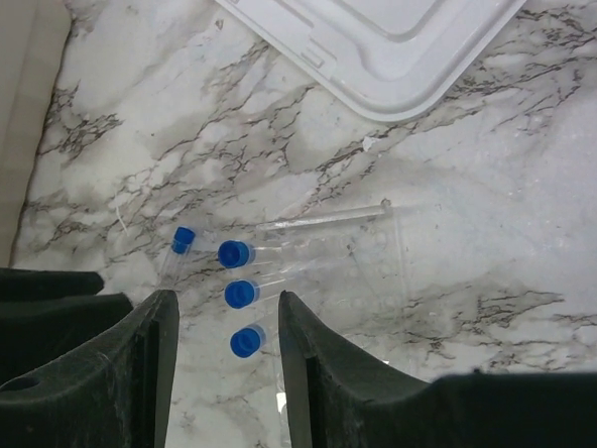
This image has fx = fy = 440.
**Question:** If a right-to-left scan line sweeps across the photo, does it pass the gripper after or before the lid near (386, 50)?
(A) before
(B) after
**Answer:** (B) after

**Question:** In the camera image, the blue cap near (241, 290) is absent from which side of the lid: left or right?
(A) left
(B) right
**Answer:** (B) right

